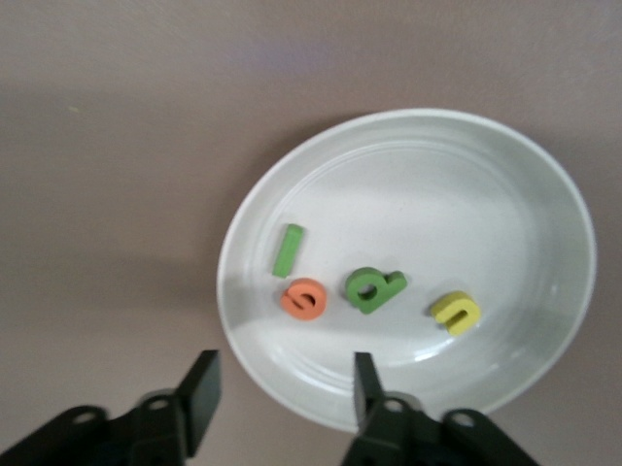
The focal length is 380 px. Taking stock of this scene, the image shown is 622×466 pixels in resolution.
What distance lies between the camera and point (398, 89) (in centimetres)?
18.4

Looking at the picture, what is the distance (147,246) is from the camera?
217mm

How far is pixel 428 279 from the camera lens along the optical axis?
0.718 feet

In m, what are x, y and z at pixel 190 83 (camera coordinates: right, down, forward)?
(-0.061, -0.074, 0.184)

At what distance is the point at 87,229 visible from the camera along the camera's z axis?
214 millimetres

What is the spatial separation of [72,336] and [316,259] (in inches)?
6.66

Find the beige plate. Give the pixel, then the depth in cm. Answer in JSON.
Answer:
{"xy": [505, 185], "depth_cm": 19.3}

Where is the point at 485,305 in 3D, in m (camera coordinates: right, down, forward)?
(0.104, 0.043, 0.225)

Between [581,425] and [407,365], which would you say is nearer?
[407,365]

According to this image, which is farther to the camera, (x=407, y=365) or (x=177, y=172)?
(x=407, y=365)

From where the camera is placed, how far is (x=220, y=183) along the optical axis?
20.3cm

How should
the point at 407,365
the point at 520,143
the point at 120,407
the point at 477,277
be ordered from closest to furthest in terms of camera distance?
the point at 520,143 < the point at 477,277 < the point at 407,365 < the point at 120,407

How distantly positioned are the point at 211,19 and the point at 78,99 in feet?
0.26

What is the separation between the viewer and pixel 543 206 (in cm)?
19.1

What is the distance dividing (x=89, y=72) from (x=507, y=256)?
24.0cm

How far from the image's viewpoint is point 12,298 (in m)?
0.23

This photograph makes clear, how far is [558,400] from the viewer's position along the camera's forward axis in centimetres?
25.8

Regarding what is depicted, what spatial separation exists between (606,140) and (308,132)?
0.15 metres
